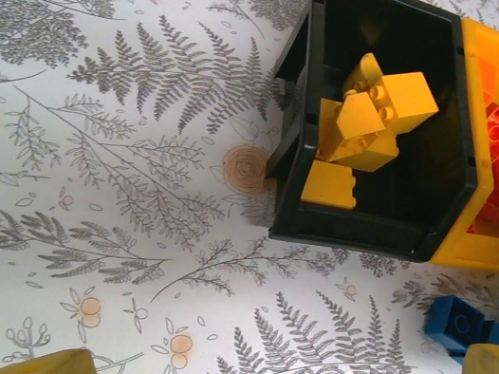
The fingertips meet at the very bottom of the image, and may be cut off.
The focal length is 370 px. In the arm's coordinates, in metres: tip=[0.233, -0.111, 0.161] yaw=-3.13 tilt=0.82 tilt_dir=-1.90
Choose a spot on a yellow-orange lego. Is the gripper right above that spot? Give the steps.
Yellow-orange lego: pixel (402, 97)
Spot straight below the gripper: (196, 354)
Gap right in the picture ≈ 0.120 m
Gap up in the picture ≈ 0.164 m
Picture right, in the arm's axes = (cos(yaw), sin(yaw)) = (cos(-3.13), sin(-3.13)) = (-1.000, -0.012)
Picture up, in the arm's axes = (-sin(yaw), cos(yaw)) = (0.012, -1.000)
Move = gap right · picture right + gap up · picture up = 0.120 · (-1.000, -0.012) + 0.164 · (0.012, -1.000) = (-0.118, -0.165) m
New position = tip + move = (0.233, -0.111) + (-0.118, -0.165) = (0.115, -0.276) m
Length of the move = √((-0.118)² + (-0.165)²) = 0.203 m
Lined up (within 0.02 m)? 0.203 ≥ 0.02, so no
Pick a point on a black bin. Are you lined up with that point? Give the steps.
Black bin: pixel (411, 201)
Spot straight below the gripper: (196, 354)
Gap right in the picture ≈ 0.151 m
Gap up in the picture ≈ 0.107 m
Picture right, in the arm's axes = (cos(yaw), sin(yaw)) = (cos(-3.13), sin(-3.13)) = (-1.000, -0.012)
Picture up, in the arm's axes = (-sin(yaw), cos(yaw)) = (0.012, -1.000)
Move = gap right · picture right + gap up · picture up = 0.151 · (-1.000, -0.012) + 0.107 · (0.012, -1.000) = (-0.150, -0.109) m
New position = tip + move = (0.233, -0.111) + (-0.150, -0.109) = (0.083, -0.220) m
Length of the move = √((-0.150)² + (-0.109)²) = 0.185 m
Lined up (within 0.02 m)? 0.185 ≥ 0.02, so no
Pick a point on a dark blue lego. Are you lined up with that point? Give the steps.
Dark blue lego: pixel (452, 325)
Spot straight below the gripper: (196, 354)
Gap right in the picture ≈ 0.179 m
Gap up in the picture ≈ 0.017 m
Picture right, in the arm's axes = (cos(yaw), sin(yaw)) = (cos(-3.13), sin(-3.13)) = (-1.000, -0.012)
Picture up, in the arm's axes = (-sin(yaw), cos(yaw)) = (0.012, -1.000)
Move = gap right · picture right + gap up · picture up = 0.179 · (-1.000, -0.012) + 0.017 · (0.012, -1.000) = (-0.179, -0.019) m
New position = tip + move = (0.233, -0.111) + (-0.179, -0.019) = (0.054, -0.130) m
Length of the move = √((-0.179)² + (-0.019)²) = 0.180 m
Lined up (within 0.02 m)? 0.180 ≥ 0.02, so no
